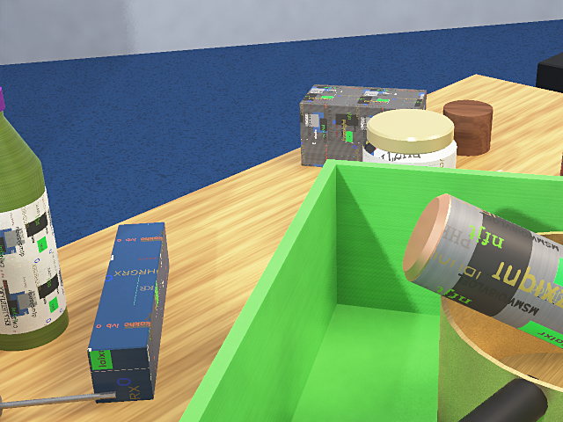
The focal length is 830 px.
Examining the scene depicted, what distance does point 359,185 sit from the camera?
593 millimetres

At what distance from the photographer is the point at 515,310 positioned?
1.467 feet

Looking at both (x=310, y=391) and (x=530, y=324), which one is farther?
(x=310, y=391)

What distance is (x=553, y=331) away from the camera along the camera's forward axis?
0.451 metres

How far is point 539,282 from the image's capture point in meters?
0.441

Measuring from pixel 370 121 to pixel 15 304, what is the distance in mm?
326

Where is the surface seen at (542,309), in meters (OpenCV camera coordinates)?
(0.139, 0.052, 0.444)

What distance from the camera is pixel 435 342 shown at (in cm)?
59.3

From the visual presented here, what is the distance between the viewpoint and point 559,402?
398 mm

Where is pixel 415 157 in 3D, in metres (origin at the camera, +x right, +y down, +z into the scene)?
(0.110, -0.044, 0.685)

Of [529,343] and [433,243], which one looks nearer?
[433,243]

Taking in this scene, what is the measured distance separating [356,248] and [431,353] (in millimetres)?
94

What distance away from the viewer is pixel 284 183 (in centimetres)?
85.4

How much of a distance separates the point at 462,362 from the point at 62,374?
287 mm

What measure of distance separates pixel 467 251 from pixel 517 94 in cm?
68.9

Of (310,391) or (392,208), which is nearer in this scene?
(310,391)

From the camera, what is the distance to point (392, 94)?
0.873 meters
